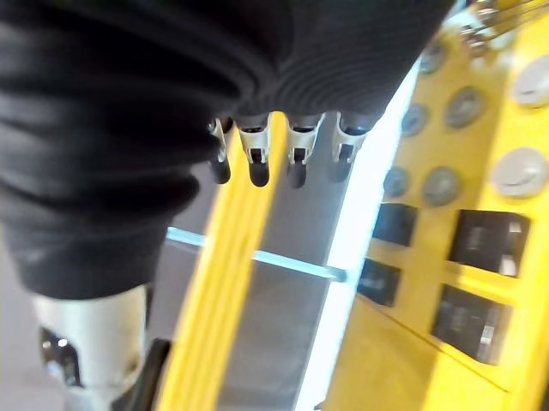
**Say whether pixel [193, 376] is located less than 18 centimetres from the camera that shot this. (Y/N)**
N.

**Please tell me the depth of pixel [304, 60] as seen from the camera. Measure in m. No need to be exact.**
Pixel [304, 60] sits about 0.07 metres away.

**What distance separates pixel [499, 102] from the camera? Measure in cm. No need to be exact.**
Approximately 53 centimetres.

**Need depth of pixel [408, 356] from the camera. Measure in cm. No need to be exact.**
56 centimetres, roughly.

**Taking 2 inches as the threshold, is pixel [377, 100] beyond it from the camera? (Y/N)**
Y.

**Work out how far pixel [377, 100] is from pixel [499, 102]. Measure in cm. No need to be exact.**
Looks like 64 centimetres.

